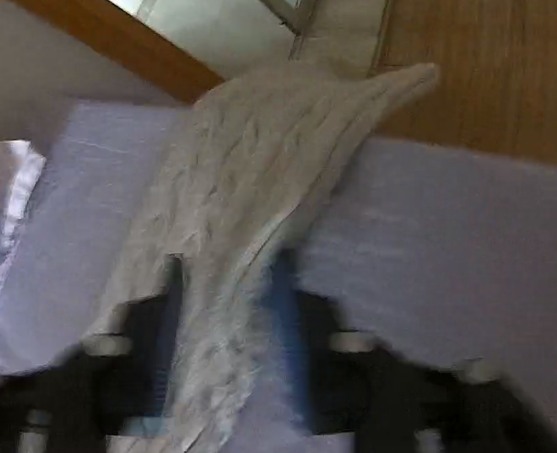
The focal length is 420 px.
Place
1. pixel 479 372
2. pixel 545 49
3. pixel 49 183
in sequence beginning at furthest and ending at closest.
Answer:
pixel 545 49
pixel 49 183
pixel 479 372

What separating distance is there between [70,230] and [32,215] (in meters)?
0.060

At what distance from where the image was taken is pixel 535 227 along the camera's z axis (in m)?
0.092

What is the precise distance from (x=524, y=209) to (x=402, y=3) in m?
0.863

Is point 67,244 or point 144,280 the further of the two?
point 67,244

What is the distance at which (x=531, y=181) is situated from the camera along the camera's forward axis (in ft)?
0.311

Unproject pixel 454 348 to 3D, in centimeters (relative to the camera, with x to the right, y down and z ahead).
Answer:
(4.5, 3.2, 9.7)

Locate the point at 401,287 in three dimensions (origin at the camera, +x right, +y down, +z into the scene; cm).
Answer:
(3.3, 1.7, 10.9)

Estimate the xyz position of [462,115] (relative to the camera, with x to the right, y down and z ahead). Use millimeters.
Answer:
(331, -183, 670)

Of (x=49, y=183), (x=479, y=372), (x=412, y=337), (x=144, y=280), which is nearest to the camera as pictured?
(x=479, y=372)

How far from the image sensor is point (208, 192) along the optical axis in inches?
6.04

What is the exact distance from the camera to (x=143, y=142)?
0.191m

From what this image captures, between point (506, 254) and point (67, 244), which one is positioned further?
point (67, 244)

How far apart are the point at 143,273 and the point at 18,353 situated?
12.4 cm

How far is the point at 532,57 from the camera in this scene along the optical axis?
0.609m

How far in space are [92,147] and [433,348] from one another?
0.669 ft

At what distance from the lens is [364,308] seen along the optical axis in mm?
114

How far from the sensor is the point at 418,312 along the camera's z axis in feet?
0.344

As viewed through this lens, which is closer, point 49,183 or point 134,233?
point 134,233

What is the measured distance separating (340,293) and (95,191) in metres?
0.147

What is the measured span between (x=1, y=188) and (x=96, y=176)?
0.094 meters

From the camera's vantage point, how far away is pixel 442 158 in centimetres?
11.0

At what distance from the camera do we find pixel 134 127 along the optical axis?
199 millimetres
